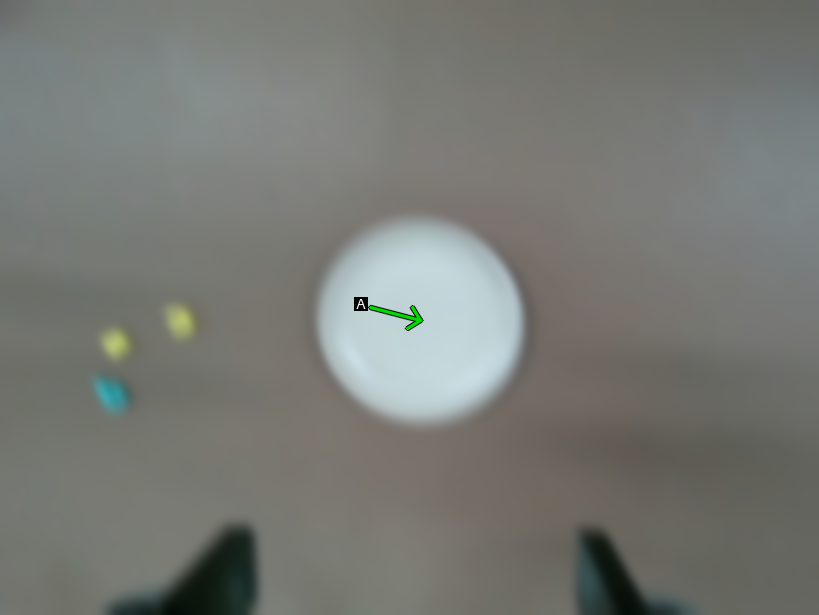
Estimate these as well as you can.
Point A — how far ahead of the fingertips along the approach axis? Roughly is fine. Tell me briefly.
About 40 cm.

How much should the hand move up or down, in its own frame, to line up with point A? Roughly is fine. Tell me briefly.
Approximately 4 cm up.

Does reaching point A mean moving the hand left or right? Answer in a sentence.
The answer is left.

